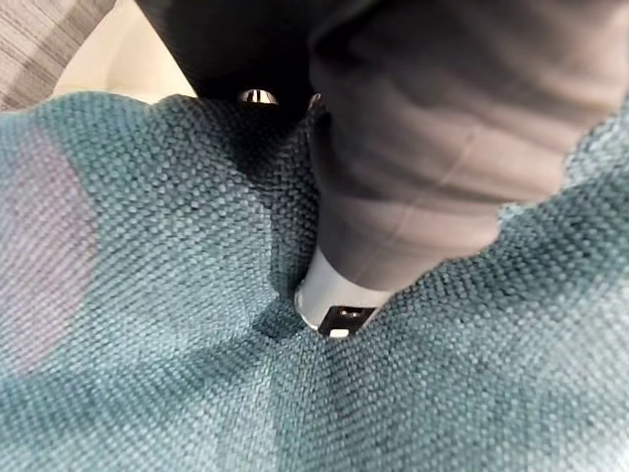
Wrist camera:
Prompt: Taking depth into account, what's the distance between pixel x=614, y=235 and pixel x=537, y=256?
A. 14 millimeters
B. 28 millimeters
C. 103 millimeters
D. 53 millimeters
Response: A

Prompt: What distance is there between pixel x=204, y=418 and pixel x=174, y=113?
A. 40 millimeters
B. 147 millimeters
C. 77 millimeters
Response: C

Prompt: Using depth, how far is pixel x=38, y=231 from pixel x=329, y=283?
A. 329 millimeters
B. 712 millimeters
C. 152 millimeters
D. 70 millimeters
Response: D

